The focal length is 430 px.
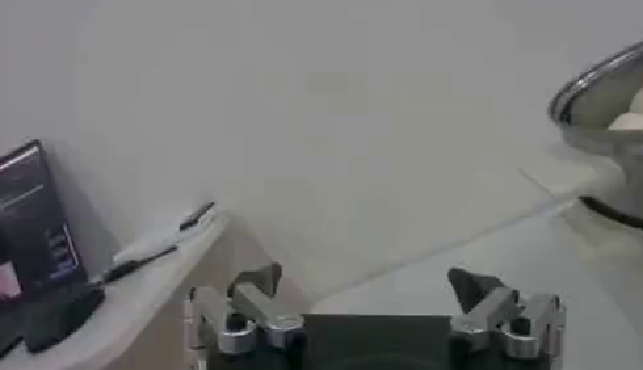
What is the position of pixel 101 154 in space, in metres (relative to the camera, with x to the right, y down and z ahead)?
(-0.368, -0.053, 0.745)

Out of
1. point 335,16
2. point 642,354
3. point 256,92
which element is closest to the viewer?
point 642,354

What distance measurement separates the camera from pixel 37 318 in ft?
1.758

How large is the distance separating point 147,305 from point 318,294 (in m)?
0.334

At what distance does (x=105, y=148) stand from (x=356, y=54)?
0.446 metres

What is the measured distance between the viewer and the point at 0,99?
0.743m

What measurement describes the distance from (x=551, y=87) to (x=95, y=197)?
2.501 feet

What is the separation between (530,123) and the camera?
626mm

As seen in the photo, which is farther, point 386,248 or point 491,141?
point 386,248

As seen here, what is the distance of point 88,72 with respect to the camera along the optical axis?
70.7 cm

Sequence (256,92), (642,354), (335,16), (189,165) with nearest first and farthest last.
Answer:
(642,354) → (335,16) → (256,92) → (189,165)

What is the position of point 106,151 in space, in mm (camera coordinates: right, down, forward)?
(-358, -57, 742)

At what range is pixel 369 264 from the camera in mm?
731

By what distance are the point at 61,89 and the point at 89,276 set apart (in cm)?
33.4

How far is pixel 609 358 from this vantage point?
0.381 m

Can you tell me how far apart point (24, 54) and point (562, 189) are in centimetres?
80.2

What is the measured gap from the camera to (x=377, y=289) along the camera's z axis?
69.8cm

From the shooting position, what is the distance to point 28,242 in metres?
0.755

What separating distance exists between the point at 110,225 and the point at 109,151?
133 millimetres

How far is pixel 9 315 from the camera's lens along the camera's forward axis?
75.9 cm

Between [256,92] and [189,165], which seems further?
[189,165]

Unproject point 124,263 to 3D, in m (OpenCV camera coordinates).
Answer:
(-0.298, 0.118, 0.678)

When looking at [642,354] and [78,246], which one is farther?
[78,246]
